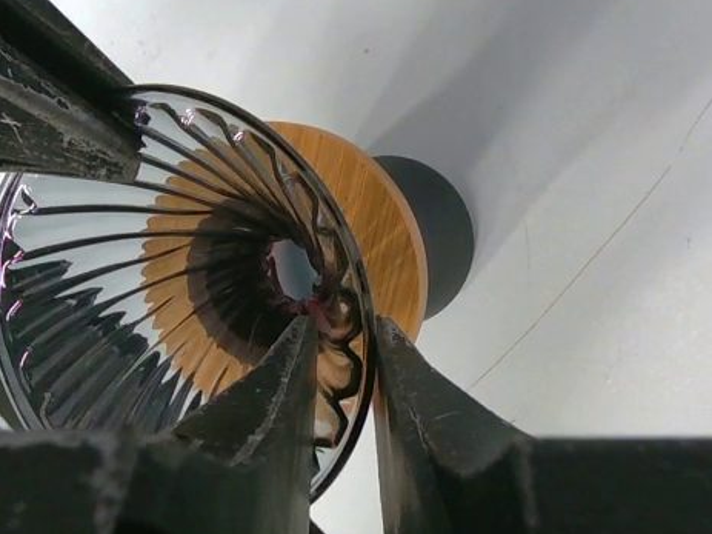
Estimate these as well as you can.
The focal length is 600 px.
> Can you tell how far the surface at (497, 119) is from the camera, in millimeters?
297 millimeters
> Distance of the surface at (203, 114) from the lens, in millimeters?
140 millimeters
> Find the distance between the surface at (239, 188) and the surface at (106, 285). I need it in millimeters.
50 millimeters
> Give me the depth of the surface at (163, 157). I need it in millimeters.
163 millimeters
